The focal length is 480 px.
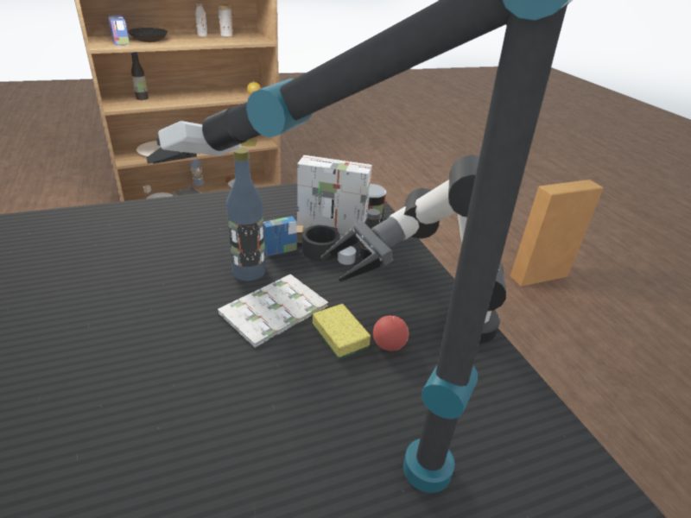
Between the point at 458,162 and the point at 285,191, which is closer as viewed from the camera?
the point at 458,162

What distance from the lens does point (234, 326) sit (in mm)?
984

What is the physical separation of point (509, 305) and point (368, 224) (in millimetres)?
1302

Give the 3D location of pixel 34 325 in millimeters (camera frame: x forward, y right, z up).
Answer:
(954, -612, -132)

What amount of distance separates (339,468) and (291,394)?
0.163 meters

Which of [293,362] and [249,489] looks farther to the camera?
[293,362]

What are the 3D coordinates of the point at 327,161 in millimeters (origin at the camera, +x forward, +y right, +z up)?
(1206, -44, 242)

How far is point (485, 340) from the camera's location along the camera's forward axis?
983 millimetres

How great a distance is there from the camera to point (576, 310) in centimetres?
219.8

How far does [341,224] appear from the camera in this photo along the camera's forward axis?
1256 millimetres

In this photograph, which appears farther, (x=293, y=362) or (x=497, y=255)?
(x=293, y=362)

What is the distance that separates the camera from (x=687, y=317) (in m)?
2.206

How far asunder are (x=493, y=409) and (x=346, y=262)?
19.37 inches

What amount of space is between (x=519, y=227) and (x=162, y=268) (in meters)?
2.199

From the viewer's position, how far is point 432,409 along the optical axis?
0.631 m

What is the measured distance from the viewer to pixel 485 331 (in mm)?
970

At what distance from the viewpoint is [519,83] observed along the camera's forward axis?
402mm
